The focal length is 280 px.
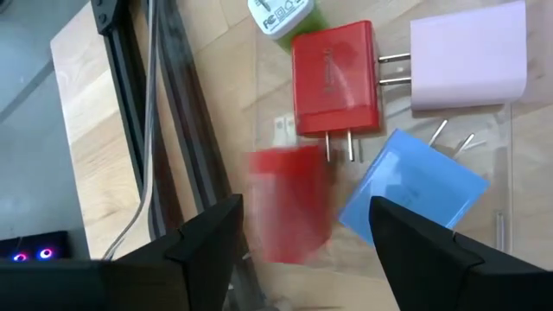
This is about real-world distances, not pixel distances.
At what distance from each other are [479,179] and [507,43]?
0.190 ft

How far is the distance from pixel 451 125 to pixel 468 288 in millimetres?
116

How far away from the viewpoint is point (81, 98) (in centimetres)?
30.4

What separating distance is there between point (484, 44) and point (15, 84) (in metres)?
3.016

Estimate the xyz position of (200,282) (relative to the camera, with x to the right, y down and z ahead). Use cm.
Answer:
(-1.9, 3.0, 6.7)

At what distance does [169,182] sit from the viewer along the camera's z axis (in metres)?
0.225

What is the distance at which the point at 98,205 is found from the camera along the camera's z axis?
28.5 cm

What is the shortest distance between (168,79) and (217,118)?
0.051 m

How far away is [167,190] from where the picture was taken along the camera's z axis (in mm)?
223

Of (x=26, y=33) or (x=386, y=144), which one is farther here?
(x=26, y=33)

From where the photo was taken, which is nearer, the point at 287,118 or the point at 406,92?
the point at 406,92

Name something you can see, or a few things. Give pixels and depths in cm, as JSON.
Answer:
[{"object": "blurred red block", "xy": [289, 203], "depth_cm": 15.2}]

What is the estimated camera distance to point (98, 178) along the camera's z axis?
28.6 centimetres

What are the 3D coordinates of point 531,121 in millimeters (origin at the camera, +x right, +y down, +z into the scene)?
(123, -18, 135)

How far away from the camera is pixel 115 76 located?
0.250 m

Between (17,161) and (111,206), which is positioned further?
(17,161)

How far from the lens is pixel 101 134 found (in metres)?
0.287

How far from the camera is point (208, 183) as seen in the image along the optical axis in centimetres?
20.2
